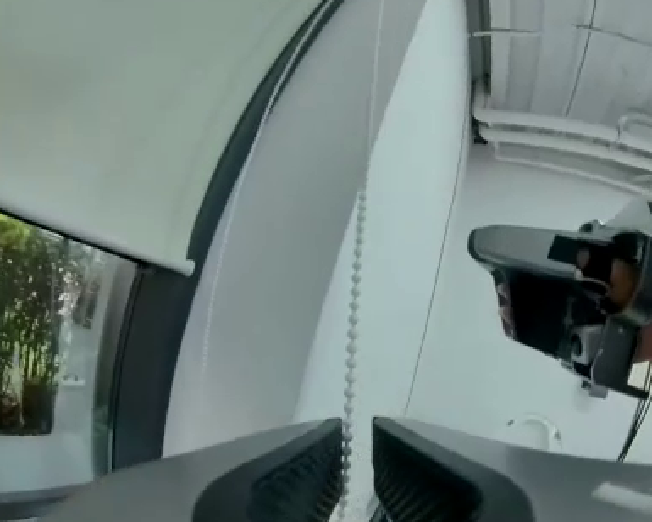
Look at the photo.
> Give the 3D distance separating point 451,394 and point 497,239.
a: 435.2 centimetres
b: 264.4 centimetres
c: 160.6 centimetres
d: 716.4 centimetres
c: 160.6 centimetres
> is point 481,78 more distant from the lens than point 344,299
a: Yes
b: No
a: Yes
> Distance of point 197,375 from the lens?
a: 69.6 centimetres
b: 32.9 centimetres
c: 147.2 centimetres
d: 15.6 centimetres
b: 32.9 centimetres
